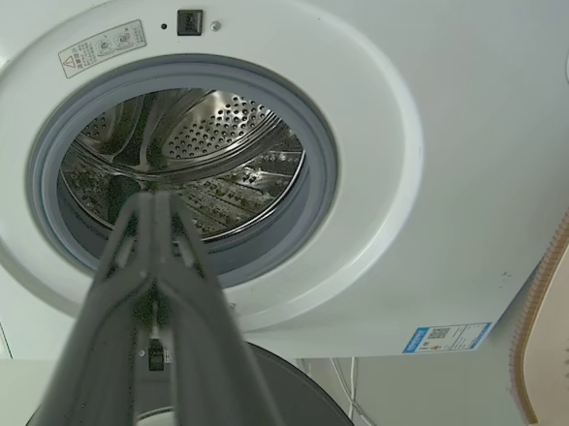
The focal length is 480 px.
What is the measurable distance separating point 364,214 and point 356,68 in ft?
0.61

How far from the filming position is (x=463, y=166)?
1.774 feet

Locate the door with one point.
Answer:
(306, 418)

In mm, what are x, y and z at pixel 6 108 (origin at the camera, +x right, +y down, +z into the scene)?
(-238, -91, 367)

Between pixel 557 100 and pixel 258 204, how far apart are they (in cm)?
30.3

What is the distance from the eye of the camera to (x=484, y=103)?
1.609 ft

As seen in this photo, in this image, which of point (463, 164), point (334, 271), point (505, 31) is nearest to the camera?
point (505, 31)

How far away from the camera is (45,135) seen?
1.334ft

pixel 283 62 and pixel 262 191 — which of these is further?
pixel 262 191

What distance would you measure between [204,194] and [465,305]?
0.38m

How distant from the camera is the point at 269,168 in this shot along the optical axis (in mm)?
558

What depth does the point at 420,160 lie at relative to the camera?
20.95 inches

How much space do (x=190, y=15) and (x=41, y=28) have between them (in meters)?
0.12

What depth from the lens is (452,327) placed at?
745 mm

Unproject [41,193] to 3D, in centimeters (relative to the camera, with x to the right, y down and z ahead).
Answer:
(-24.6, -1.9, 44.7)

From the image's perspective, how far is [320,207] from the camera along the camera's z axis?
563 millimetres

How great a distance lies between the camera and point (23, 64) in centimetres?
34.5

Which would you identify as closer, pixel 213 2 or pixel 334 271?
pixel 213 2
